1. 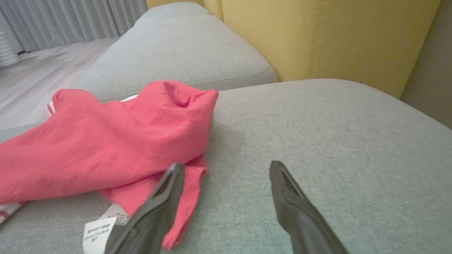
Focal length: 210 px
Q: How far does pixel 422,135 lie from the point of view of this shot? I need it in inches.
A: 9.0
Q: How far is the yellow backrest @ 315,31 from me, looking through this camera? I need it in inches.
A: 17.9
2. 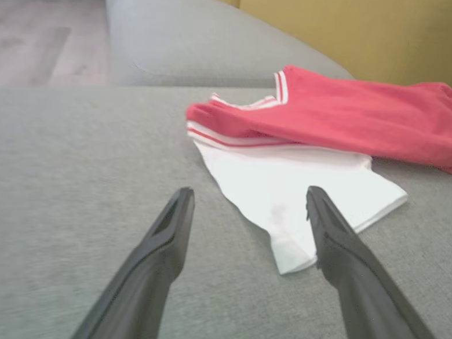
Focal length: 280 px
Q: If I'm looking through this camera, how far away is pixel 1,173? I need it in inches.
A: 7.3
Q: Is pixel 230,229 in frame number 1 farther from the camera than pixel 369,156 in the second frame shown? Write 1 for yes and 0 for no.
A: 0
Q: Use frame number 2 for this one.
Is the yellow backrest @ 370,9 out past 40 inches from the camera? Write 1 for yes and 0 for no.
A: 0
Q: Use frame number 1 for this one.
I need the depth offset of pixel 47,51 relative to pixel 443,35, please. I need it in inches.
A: 97.0
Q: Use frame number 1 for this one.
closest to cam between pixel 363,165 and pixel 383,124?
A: pixel 363,165
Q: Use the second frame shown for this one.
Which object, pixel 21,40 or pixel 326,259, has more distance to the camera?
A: pixel 21,40
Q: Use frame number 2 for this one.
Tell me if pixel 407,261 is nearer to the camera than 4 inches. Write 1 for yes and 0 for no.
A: 0
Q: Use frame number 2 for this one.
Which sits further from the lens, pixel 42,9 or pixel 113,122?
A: pixel 42,9
